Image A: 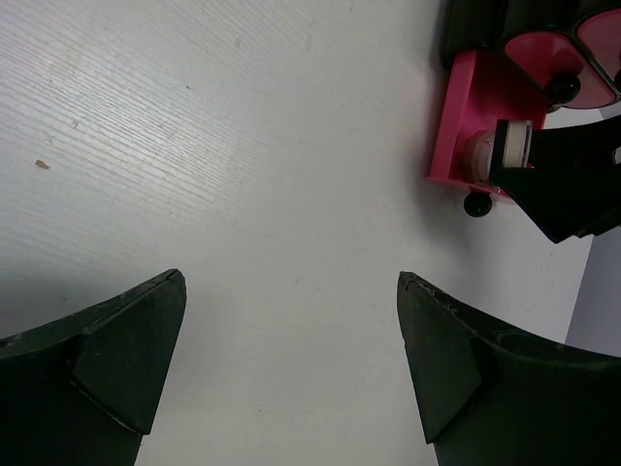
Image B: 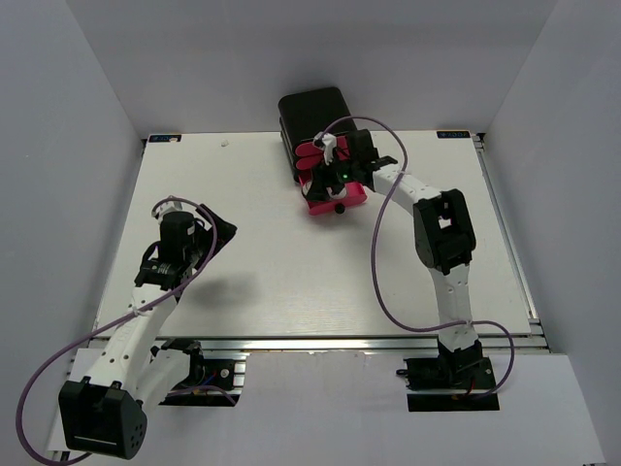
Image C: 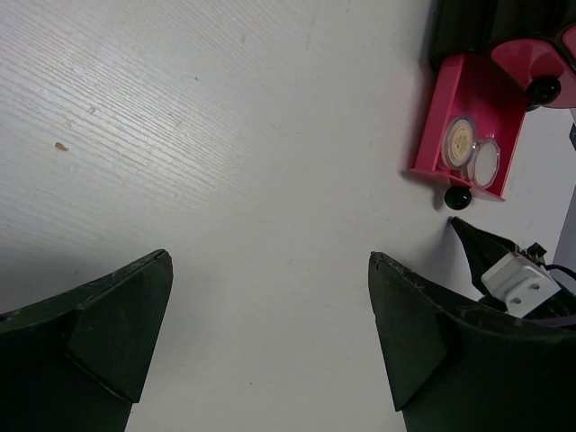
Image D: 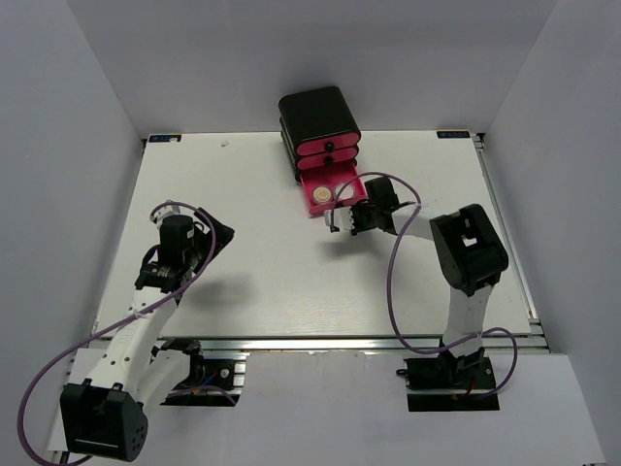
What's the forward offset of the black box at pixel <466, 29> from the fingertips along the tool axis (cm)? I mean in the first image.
30.9 cm
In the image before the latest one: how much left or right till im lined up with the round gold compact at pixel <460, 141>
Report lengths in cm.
Right by 20.7 cm
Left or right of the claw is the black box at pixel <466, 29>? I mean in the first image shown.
Right
